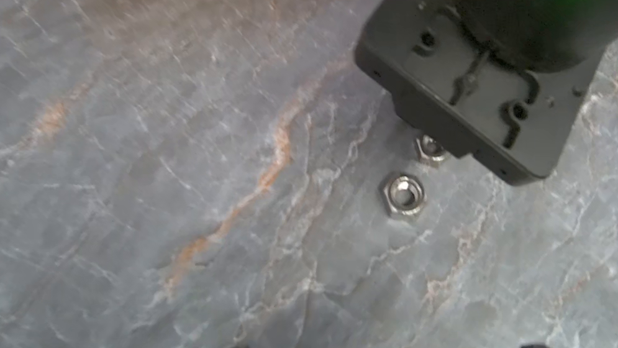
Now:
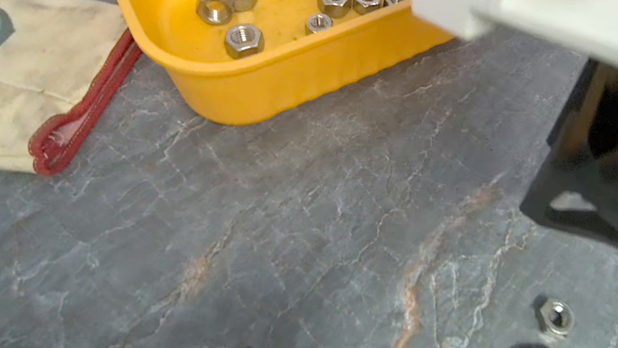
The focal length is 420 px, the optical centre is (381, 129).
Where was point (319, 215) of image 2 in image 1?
[191, 63]
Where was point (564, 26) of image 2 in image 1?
moved
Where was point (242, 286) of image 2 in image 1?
[101, 129]
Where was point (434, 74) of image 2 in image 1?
out of view
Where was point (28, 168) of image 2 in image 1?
out of view
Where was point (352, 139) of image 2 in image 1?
out of view
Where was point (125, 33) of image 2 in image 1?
out of view
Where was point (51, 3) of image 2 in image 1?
out of view
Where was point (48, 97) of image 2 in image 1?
out of view
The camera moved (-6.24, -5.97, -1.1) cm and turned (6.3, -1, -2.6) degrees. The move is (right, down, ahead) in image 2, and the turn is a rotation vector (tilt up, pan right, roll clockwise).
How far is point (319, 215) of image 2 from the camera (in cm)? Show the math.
Same point in image 1: (191, 63)
Lens distortion: small
With the camera's turn undone = (191, 63) rotated by (-6.3, 1, 2.6) degrees = (204, 102)
Parallax in x = 204 - 319 = -115 px
Pixels from centre = 204 - 381 = -177 px
Depth = (focal length × move right - pixels from centre × move ahead) / parallax = (420 × (-6.24) - (-177) × (-1.1)) / (-115) = (-2620.8 - 194.7) / (-115) = -2815.5 / (-115) = 24.5 cm
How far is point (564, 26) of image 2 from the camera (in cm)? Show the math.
Same point in image 1: it moved, so can't triangulate
Depth ≈ 10.4 cm
